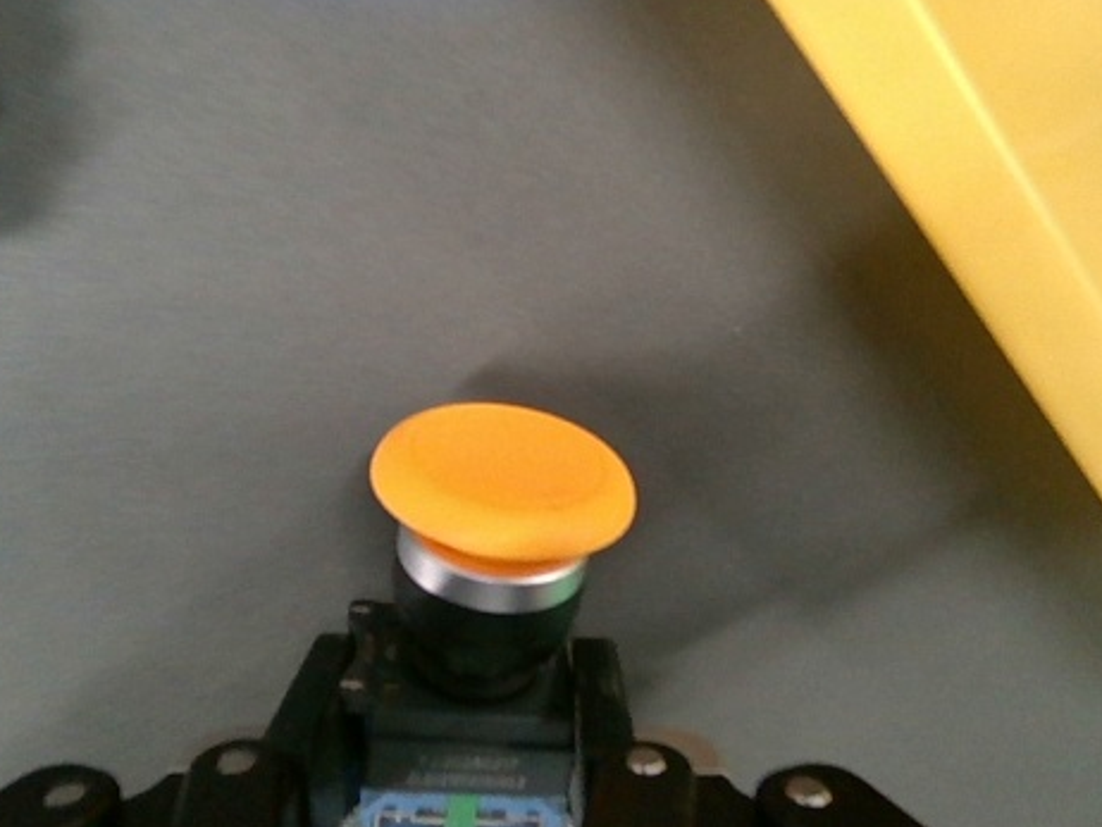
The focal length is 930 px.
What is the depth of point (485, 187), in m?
0.148
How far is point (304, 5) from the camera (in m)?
0.138
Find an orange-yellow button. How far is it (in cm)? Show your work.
Location: (511, 487)
Endpoints: (372, 461), (634, 514)
Size in the image = √((634 - 372)² + (514 - 461)²) = 267 px
Real size ≈ 3.8 cm
Distance = focal length · real size / size in the image = 930 · 3.8 / 267 = 13.2 cm
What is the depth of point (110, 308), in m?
0.151
